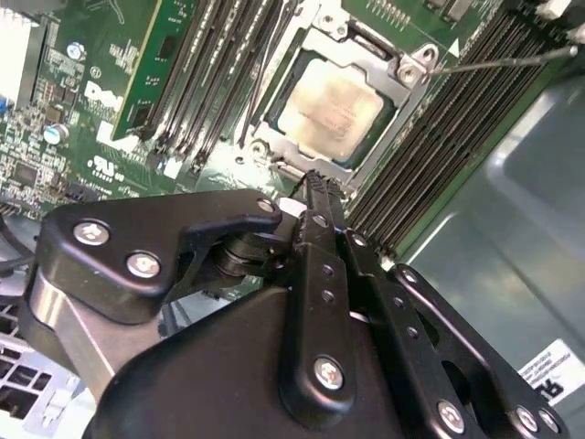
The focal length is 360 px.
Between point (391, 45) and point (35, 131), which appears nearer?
point (391, 45)

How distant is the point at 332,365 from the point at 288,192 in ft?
0.50

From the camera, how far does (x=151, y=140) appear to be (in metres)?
0.19

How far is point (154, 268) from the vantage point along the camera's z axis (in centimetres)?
6.9

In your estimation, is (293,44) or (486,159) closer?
(293,44)

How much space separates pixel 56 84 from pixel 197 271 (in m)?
0.14

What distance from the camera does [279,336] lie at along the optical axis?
0.242 feet

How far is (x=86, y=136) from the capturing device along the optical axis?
7.57 inches

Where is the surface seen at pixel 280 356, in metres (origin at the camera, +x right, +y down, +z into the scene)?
(-0.002, 0.026, 0.068)

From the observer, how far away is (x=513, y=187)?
0.18 meters

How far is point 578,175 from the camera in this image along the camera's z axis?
152 millimetres

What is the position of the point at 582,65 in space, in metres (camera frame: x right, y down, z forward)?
(0.140, -0.073, 0.171)

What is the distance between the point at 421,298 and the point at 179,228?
73mm

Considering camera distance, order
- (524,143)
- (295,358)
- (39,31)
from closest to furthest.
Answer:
1. (295,358)
2. (39,31)
3. (524,143)

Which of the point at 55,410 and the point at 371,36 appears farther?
the point at 55,410

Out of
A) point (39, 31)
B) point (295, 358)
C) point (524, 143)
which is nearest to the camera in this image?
point (295, 358)

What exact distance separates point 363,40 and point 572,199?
11.4 centimetres

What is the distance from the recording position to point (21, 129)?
190 mm

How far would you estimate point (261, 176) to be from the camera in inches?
8.05

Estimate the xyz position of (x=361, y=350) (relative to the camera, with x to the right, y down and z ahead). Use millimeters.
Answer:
(16, 30, 81)

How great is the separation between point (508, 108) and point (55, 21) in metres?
0.23

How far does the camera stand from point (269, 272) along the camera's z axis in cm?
11.3

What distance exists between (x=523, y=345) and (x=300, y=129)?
0.14 metres
